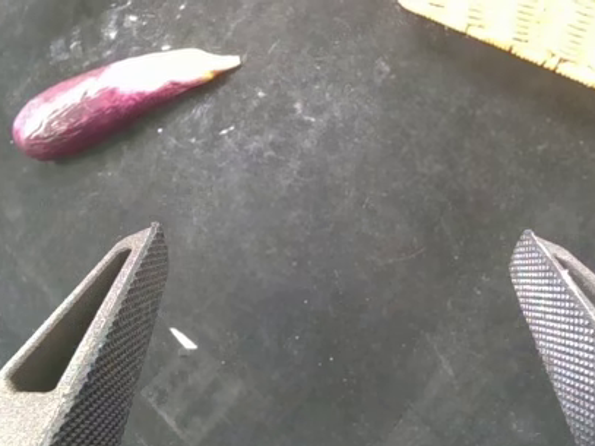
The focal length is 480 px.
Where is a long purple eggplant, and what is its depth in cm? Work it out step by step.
Location: (65, 122)
Edges: (16, 144), (201, 51)
Apparent size = √((201 − 16)² + (144 − 51)²) = 207 px
Real size ≈ 15.1 cm
Depth = focal length × real size / apparent size = 480 × 15.1 / 207 = 35.0 cm
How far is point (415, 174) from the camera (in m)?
0.294
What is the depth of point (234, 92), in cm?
34.6
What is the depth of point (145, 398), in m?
0.298
